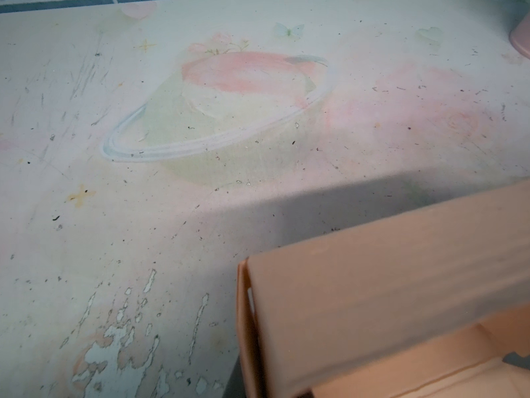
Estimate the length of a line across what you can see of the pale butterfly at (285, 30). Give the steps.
Real size ≈ 4.2 cm
Endpoints: (273, 30), (302, 32)
Apparent size = √((302 − 273)² + (32 − 30)²) = 29 px
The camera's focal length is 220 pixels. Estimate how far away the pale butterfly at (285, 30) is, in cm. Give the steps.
Distance from the camera = focal length × real size ÷ apparent size = 220 × 4.2 ÷ 29 = 31.9 cm
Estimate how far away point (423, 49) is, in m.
0.298
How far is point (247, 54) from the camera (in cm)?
29.5
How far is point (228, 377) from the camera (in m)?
0.146
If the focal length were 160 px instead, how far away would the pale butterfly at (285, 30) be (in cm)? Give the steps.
Distance from the camera = focal length × real size ÷ apparent size = 160 × 4.2 ÷ 29 = 23.2 cm
